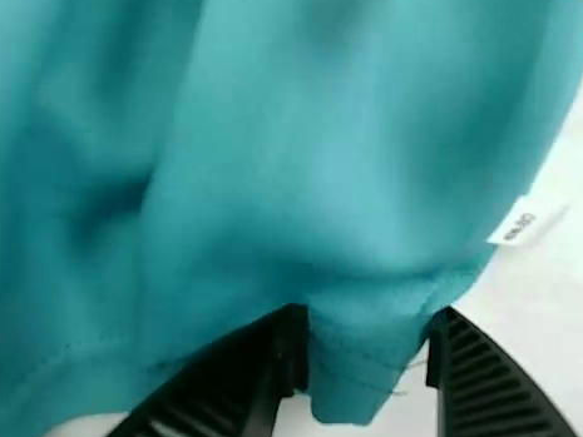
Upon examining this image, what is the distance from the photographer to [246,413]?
3.71 inches

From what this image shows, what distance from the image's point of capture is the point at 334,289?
0.12 meters

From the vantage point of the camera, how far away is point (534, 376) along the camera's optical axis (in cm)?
13.3

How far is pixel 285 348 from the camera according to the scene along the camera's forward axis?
119 millimetres

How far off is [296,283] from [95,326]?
0.05 metres

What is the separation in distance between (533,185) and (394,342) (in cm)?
4.5

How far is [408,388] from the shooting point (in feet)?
0.44

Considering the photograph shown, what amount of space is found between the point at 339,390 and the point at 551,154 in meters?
0.07

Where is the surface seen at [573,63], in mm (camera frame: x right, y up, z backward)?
(52, 29, -104)

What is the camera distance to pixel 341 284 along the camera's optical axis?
0.12 m

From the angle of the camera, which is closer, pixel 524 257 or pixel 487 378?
pixel 487 378

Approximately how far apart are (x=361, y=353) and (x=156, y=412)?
1.97 inches

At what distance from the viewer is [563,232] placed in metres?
0.12

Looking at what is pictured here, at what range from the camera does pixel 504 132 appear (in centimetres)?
11.1

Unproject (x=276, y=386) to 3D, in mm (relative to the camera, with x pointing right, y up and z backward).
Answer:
(-3, -35, -116)

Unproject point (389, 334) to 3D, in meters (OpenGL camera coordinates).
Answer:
(0.022, -0.026, -0.124)

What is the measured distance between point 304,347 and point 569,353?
6.4 cm

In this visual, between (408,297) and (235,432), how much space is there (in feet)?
0.17

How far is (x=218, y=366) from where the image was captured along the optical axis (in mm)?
107
